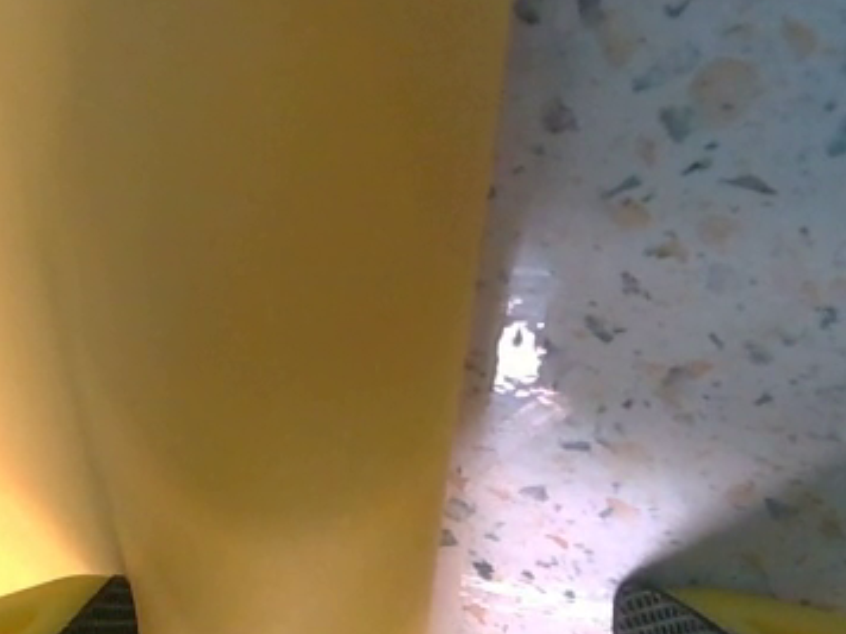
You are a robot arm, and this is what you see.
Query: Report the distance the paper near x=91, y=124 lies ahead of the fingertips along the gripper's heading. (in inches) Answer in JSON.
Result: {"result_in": 0.4}
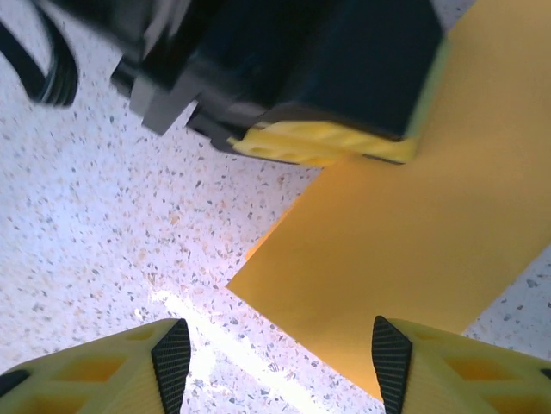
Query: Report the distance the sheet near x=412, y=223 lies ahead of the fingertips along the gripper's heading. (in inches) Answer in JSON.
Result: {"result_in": 1.9}
